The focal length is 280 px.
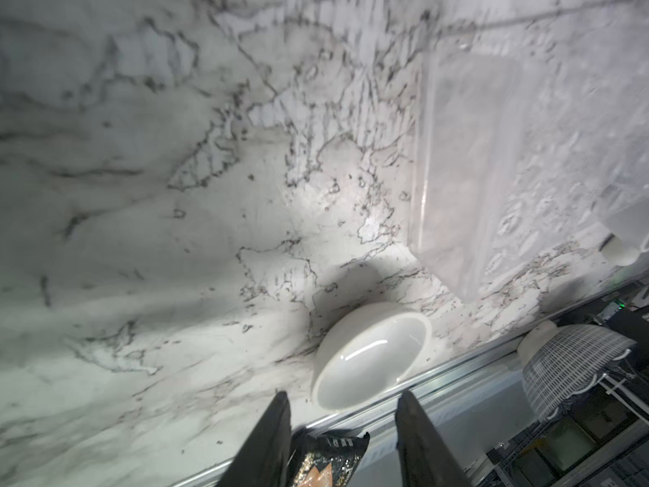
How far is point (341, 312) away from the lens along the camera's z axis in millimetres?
135

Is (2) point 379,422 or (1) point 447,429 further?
(1) point 447,429

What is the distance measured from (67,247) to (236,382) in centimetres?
8.5

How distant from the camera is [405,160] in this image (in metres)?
0.104

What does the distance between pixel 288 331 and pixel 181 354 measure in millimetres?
42

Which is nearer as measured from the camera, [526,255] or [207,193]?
[207,193]

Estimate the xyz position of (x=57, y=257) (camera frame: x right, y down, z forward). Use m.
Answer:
(-0.069, 0.003, 0.076)

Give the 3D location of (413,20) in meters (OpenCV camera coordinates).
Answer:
(0.026, -0.060, 0.080)

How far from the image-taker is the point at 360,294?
5.29 inches

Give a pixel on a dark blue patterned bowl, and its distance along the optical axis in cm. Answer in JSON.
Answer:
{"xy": [570, 368], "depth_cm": 22.9}

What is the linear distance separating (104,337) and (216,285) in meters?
0.036

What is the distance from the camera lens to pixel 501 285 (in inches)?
7.63

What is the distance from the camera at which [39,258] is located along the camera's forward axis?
75mm

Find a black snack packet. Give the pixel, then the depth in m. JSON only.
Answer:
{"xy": [328, 460], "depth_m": 0.183}

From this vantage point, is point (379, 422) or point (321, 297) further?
point (379, 422)

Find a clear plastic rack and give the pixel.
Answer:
(466, 166)

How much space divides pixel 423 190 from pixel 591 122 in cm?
10.9

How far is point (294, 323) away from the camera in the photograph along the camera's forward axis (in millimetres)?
126

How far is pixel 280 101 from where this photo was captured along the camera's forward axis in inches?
3.05

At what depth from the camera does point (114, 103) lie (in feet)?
0.214
